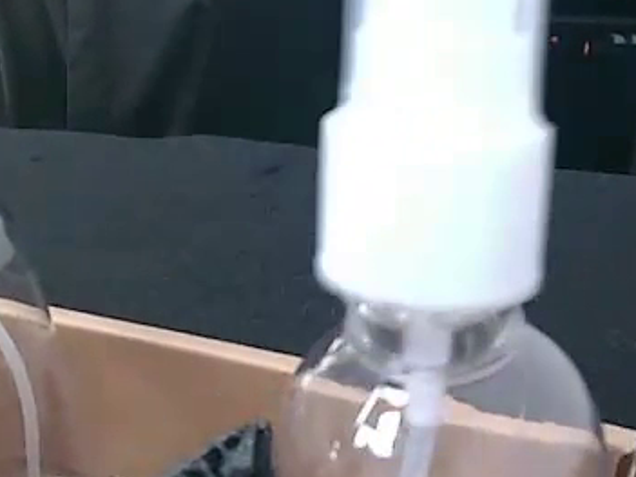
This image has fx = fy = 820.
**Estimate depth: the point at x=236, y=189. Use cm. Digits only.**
31

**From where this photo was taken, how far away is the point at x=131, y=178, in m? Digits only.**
0.32

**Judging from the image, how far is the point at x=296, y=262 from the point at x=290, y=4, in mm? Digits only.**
387

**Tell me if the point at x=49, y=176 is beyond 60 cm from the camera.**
No

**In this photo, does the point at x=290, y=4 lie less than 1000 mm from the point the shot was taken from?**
Yes

